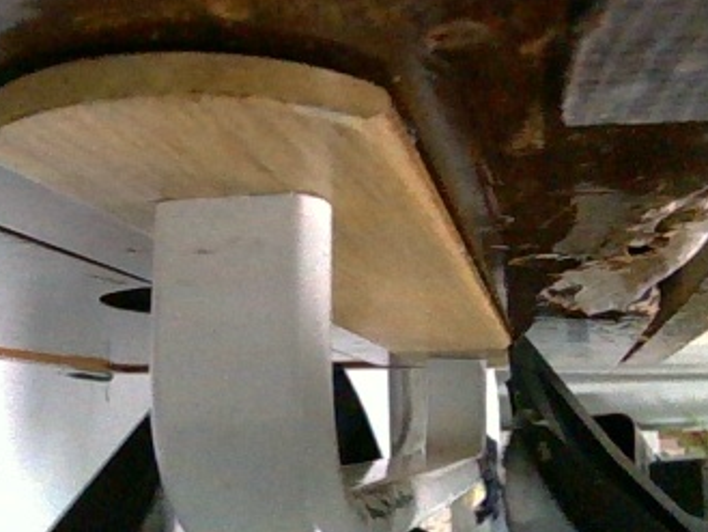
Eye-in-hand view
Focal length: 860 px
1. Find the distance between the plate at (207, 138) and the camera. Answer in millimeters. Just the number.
53
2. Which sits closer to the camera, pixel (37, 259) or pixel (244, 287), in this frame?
pixel (244, 287)
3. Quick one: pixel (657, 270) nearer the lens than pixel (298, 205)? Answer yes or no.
No
